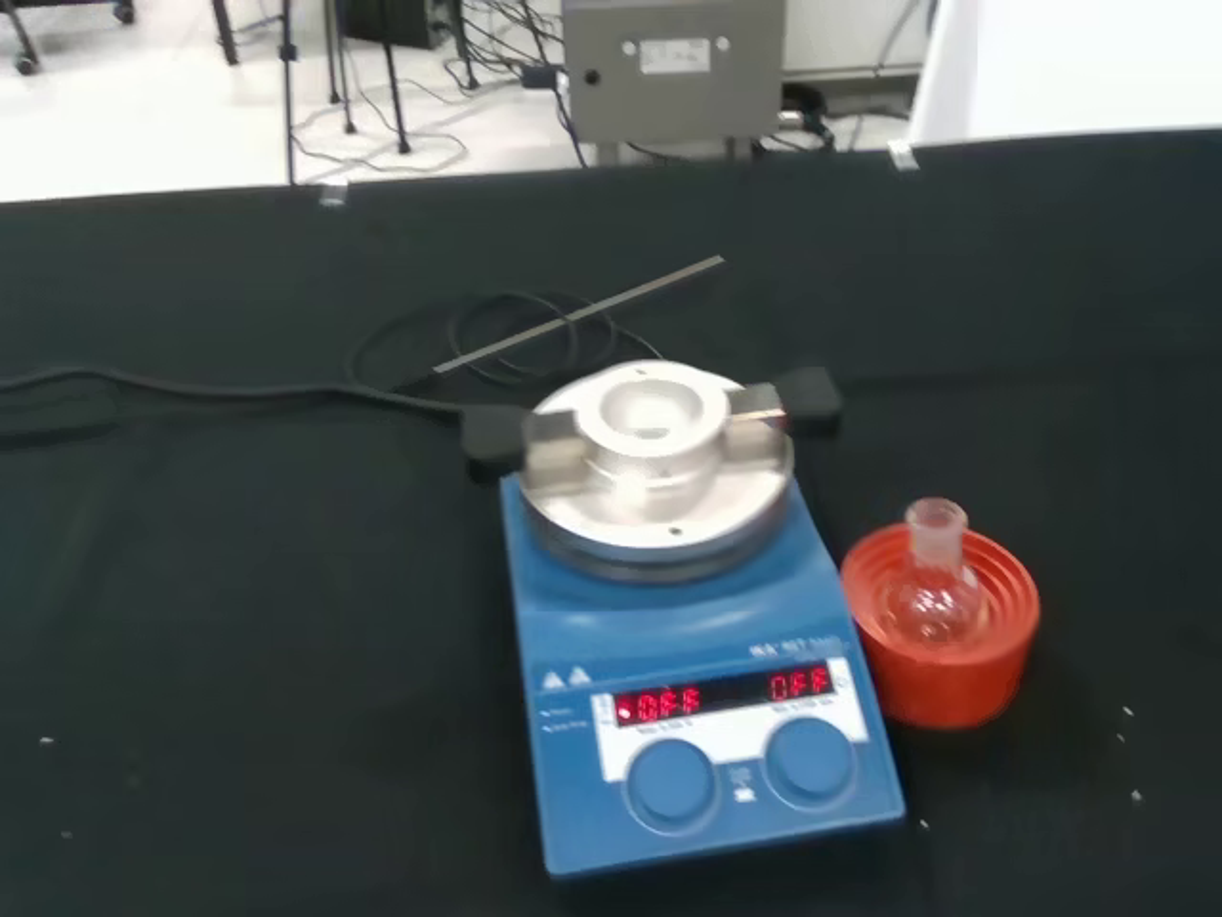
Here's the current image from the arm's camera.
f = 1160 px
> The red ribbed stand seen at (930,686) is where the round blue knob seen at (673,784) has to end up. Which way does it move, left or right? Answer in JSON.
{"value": "right"}
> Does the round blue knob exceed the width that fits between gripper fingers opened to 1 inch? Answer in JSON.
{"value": true}
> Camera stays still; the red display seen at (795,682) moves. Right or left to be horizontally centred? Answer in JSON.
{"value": "left"}
